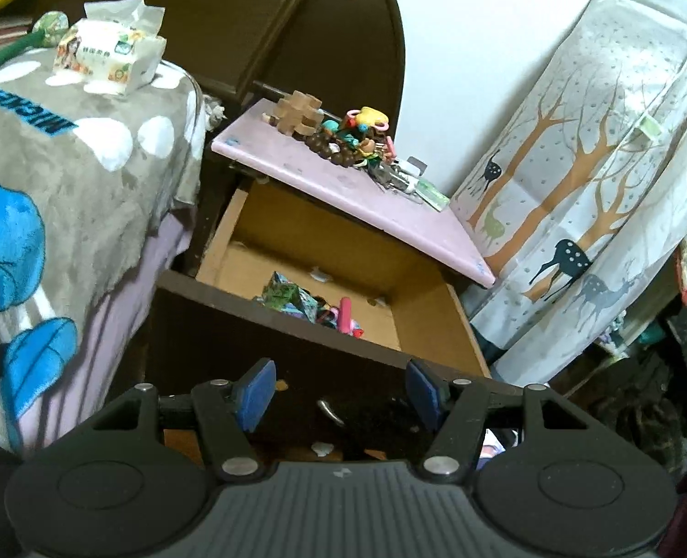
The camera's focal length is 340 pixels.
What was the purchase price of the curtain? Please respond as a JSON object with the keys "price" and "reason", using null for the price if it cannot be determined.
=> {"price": null, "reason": "The purchase price of the curtain cannot be determined from the photo."}
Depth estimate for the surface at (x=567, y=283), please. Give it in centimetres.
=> about 49.7cm
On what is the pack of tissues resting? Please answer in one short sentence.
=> The pack of tissues is resting on the grey patterned blanket.
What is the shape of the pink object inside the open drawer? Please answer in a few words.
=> Roughly cylindrical.
